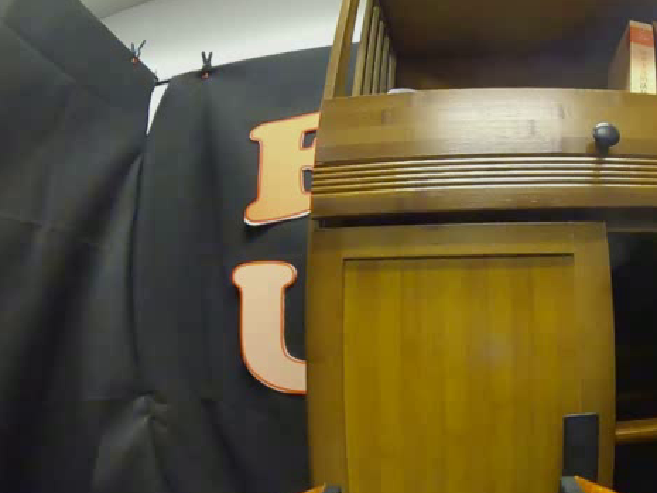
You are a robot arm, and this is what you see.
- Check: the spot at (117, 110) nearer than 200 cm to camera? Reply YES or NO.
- YES.
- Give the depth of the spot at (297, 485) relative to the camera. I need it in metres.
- 0.819 m.
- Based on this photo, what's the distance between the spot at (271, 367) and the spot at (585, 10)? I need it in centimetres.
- 96.2 cm.
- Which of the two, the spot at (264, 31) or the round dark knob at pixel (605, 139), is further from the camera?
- The spot at (264, 31).
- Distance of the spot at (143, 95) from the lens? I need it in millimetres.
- 1105 mm.
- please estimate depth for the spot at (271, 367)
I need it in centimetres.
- 85.6 cm.
